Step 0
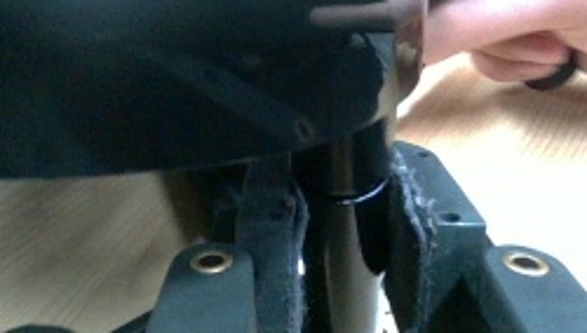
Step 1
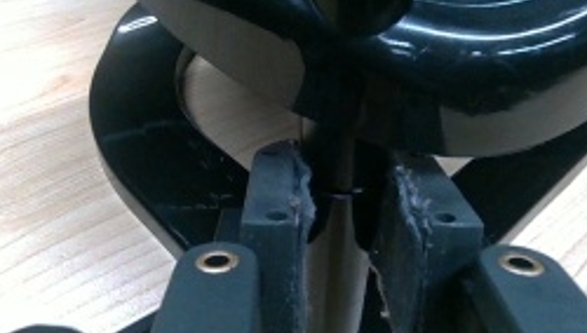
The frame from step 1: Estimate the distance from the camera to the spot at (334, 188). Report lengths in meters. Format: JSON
{"result_m": 0.093}

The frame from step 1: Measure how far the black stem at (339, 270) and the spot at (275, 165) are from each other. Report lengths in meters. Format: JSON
{"result_m": 0.024}

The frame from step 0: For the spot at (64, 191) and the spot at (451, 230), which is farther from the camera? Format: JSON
{"result": "spot at (64, 191)"}

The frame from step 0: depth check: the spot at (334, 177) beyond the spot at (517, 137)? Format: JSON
{"result": false}

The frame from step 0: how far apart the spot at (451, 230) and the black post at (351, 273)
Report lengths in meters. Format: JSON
{"result_m": 0.024}

